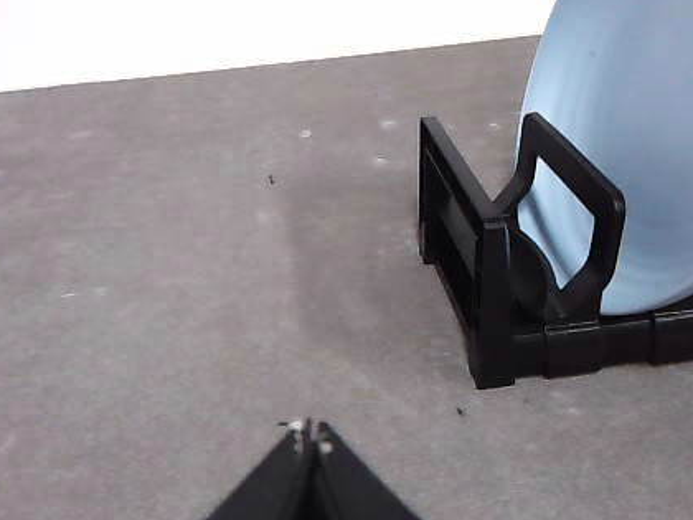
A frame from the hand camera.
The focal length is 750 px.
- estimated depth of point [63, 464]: 28.9 centimeters
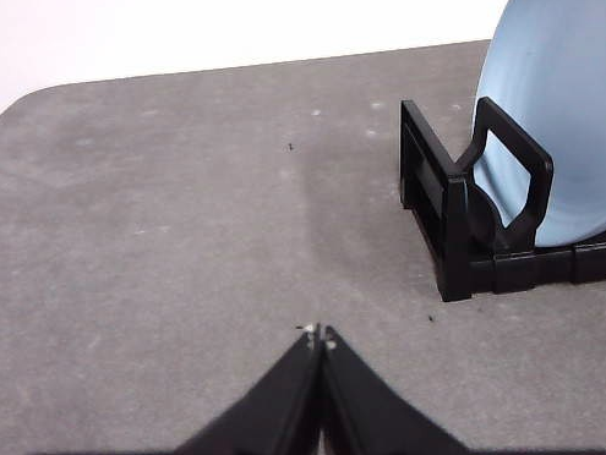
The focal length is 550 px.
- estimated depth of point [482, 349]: 27.9 centimeters
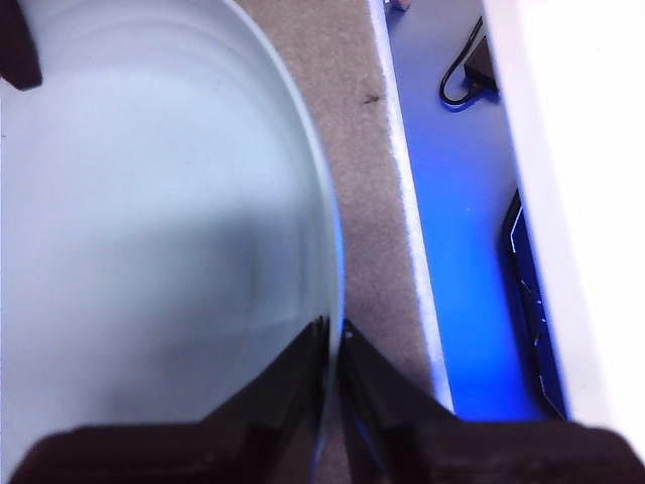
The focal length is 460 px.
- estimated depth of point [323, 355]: 11.6 centimeters
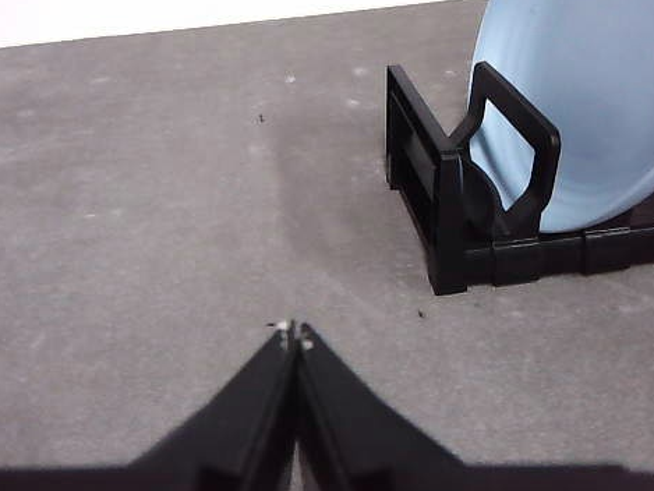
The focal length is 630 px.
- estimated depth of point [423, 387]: 27.3 centimeters
